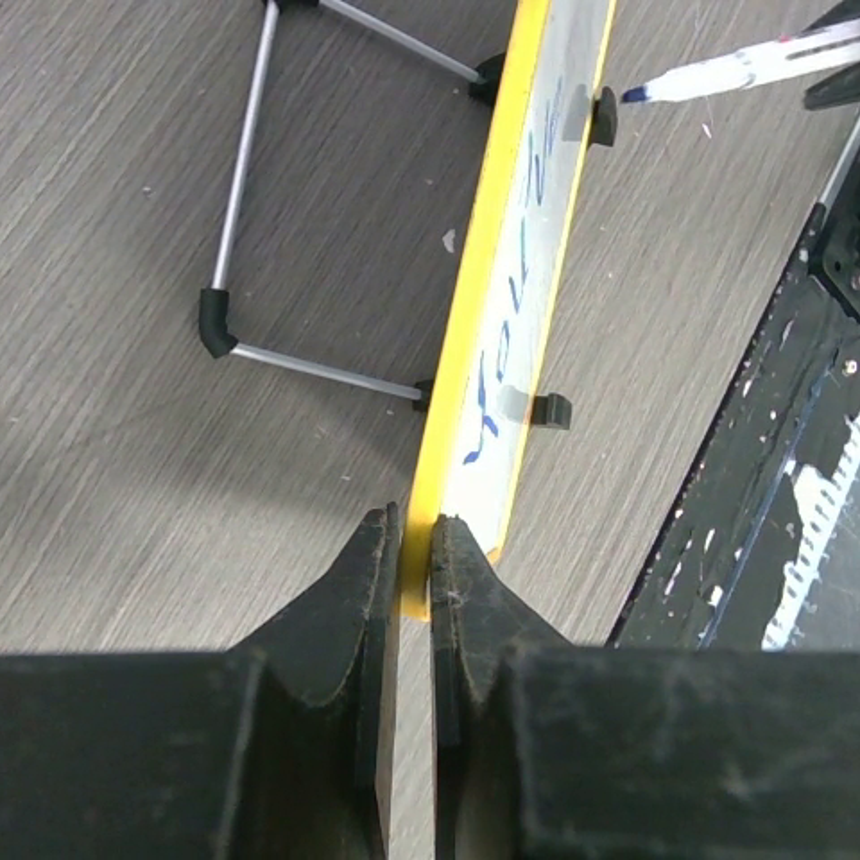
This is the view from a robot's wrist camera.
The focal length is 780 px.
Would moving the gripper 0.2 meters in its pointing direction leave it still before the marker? no
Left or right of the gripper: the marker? right
